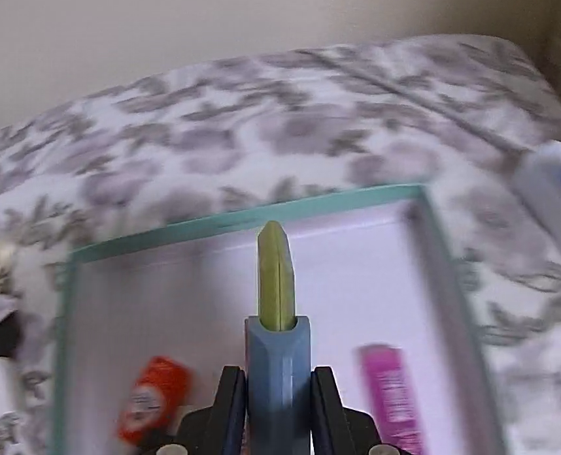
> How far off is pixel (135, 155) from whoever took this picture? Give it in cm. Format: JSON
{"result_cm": 32.5}
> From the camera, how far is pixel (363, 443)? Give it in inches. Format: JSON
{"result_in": 3.1}
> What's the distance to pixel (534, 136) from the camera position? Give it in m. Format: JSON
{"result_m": 0.284}
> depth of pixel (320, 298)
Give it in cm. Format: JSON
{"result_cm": 22.8}
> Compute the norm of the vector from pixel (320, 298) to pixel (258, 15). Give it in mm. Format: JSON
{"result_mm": 300}
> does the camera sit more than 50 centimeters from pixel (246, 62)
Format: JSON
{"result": false}
